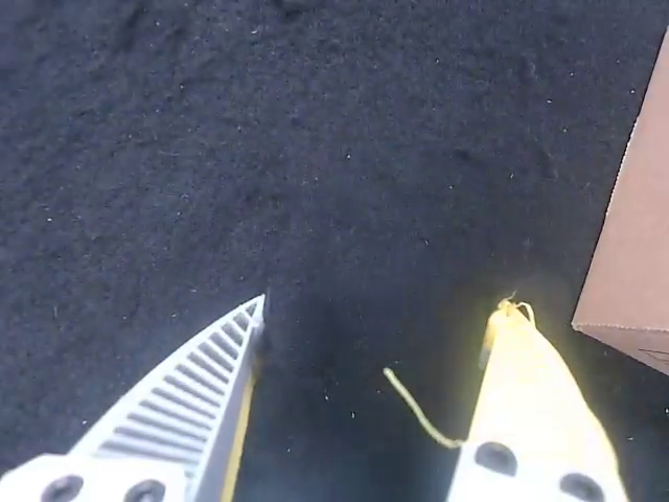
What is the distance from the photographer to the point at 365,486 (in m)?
0.17

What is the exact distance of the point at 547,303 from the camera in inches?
7.70

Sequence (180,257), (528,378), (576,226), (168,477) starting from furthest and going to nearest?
(576,226)
(180,257)
(528,378)
(168,477)

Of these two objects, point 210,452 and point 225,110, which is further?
point 225,110

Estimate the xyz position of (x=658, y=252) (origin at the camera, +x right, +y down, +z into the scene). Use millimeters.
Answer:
(120, 3, 171)

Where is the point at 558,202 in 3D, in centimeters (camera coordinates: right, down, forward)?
(10.0, -1.8, 20.2)

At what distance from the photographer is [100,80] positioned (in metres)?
0.17

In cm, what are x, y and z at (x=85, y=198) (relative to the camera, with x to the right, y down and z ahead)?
(-8.3, -1.6, 16.5)

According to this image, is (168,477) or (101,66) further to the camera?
(101,66)

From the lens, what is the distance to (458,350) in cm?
18.5

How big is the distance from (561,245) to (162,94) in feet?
0.56

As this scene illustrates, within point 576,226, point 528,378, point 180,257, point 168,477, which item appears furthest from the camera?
point 576,226

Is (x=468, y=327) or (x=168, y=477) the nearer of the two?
(x=168, y=477)

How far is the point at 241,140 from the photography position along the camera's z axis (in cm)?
17.9

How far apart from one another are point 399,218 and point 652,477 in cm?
15.3

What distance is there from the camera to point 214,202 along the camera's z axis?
174 millimetres

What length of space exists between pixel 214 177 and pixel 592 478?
5.66 inches

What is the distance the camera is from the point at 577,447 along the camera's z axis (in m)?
0.08

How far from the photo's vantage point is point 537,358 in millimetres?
107

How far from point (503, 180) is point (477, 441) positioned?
14.0 centimetres

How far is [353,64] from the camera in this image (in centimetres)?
19.1

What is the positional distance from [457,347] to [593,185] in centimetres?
9.5

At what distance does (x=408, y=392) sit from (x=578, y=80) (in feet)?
0.51
